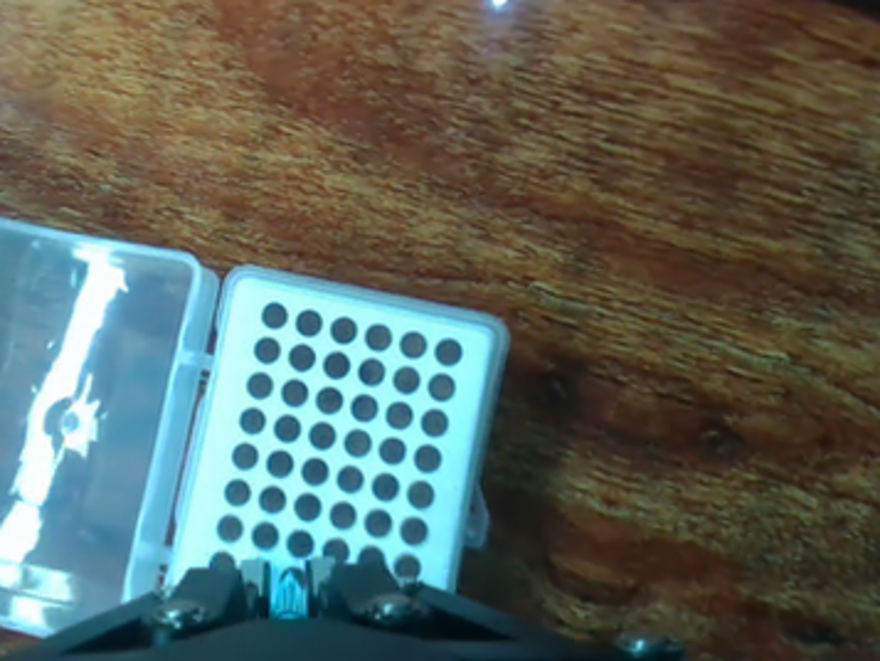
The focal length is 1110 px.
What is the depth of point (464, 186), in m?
0.387
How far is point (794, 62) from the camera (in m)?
0.386
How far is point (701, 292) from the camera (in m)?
0.381
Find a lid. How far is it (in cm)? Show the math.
Position in the image: (20, 509)
Opposite edges: (1, 621), (78, 234)
Apparent size = sqrt((78 - 1)^2 + (621 - 234)^2) = 395 px
Physical size ≈ 13.3 cm
Depth = focal length * physical size / apparent size = 1110 * 13.3 / 395 = 37.4 cm
